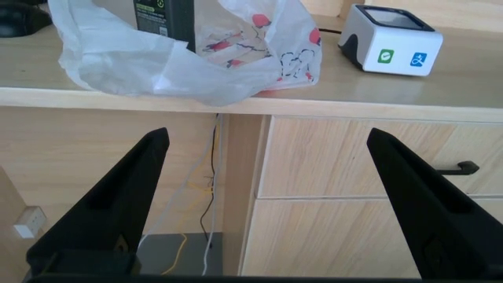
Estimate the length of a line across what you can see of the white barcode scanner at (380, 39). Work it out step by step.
Actual size ≈ 13.3 cm
Edge pixels: (341, 35), (440, 46)
Size in the image = sqrt((440 - 341)^2 + (46 - 35)^2) = 100 px
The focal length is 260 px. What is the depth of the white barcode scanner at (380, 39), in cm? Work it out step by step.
Distance from the camera = focal length * actual size / size in the image = 260 * 13.3 / 100 = 34.6 cm
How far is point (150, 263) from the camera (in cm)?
100.4
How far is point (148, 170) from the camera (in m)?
0.105
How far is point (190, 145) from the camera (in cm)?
82.3
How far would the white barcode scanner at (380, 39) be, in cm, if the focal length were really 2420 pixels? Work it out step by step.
Distance from the camera = focal length * actual size / size in the image = 2420 * 13.3 / 100 = 321.9 cm
